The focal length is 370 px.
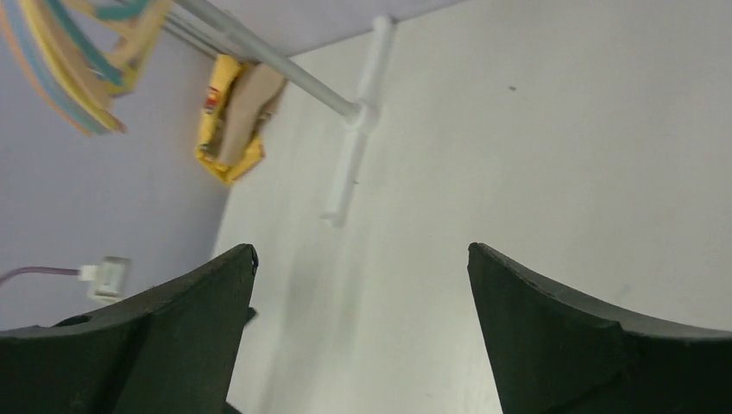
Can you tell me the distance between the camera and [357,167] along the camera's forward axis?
59.9 cm

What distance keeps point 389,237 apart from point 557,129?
246mm

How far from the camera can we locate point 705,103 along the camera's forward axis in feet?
1.116

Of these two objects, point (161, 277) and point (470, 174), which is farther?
point (161, 277)

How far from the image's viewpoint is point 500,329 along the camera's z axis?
11.6 centimetres

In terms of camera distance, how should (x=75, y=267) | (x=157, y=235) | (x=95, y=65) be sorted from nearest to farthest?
(x=95, y=65)
(x=75, y=267)
(x=157, y=235)

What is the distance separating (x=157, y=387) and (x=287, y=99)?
0.769 metres

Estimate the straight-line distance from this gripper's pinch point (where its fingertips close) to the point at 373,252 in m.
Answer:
0.386

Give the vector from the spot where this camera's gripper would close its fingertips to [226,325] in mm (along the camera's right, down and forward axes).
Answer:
(-42, 20, -32)

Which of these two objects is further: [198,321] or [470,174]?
[470,174]

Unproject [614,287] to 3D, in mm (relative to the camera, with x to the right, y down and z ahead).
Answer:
(234, 74, 346)

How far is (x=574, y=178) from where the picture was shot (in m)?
0.393

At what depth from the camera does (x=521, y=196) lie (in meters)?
0.423

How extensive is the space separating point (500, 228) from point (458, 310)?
107 millimetres

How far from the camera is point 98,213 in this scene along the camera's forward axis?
0.714 m

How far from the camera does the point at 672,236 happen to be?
330 millimetres

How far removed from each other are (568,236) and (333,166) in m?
0.379

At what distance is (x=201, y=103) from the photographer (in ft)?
2.794

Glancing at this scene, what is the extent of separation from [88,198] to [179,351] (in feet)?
2.549

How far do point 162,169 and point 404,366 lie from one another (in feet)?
2.139

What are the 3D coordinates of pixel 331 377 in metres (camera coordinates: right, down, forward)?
(-0.046, 0.237, 0.521)

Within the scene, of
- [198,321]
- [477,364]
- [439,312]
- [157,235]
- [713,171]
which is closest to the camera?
[198,321]

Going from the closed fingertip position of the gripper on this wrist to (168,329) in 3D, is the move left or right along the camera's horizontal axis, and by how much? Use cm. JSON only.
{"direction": "left", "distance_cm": 4.3}

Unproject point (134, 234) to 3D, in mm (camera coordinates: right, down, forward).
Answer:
(-473, 53, 763)

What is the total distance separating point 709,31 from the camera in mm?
354

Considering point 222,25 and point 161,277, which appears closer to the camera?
point 222,25

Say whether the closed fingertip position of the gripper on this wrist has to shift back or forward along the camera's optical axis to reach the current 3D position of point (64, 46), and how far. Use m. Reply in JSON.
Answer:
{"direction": "forward", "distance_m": 0.124}
